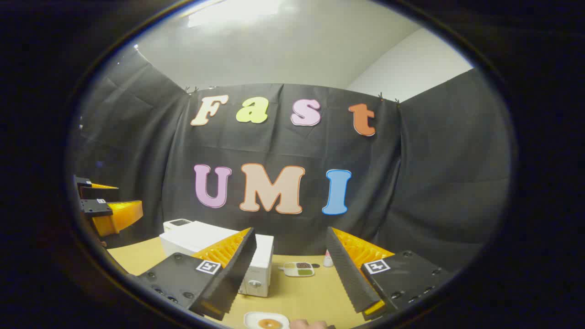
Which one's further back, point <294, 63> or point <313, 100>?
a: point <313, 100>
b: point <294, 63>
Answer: b
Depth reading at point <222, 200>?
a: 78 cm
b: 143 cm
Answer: a
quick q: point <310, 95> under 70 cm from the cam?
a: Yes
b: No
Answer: b
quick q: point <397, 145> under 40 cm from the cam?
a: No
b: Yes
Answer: a
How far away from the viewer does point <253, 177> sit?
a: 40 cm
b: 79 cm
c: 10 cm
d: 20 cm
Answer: b
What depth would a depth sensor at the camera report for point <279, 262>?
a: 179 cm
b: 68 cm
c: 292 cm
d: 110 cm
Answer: b
